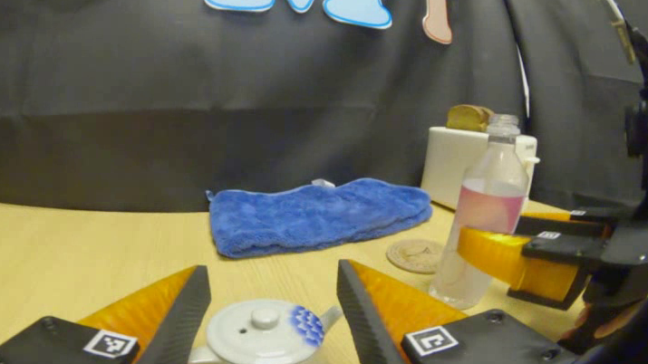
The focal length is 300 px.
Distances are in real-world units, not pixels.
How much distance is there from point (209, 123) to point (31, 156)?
0.33m

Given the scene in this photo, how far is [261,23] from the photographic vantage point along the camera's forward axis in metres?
0.42

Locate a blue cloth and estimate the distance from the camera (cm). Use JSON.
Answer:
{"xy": [318, 215], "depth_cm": 44.1}

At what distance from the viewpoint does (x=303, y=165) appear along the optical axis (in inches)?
21.50

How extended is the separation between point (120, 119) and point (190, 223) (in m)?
0.22

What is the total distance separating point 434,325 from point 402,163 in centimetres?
57.8

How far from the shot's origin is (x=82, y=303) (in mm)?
178

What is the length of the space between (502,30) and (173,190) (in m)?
1.03

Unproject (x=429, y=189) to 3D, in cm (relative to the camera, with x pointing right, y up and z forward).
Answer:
(24.3, -2.6, 63.9)

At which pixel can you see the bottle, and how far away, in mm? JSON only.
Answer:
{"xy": [486, 214], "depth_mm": 208}

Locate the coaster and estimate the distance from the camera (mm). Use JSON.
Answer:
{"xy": [414, 255], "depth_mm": 357}

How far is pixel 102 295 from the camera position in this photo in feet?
0.66

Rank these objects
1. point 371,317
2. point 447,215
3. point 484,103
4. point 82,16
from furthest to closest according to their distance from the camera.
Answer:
point 484,103 → point 447,215 → point 82,16 → point 371,317

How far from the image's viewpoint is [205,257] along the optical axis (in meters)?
0.33

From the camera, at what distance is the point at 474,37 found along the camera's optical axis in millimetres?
634

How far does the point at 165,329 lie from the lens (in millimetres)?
84

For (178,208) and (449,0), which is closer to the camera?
(178,208)

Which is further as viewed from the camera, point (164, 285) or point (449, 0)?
point (449, 0)

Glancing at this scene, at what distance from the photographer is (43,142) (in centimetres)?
29.8

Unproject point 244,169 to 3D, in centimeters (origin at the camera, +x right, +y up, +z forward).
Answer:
(-14.0, 2.3, 49.5)
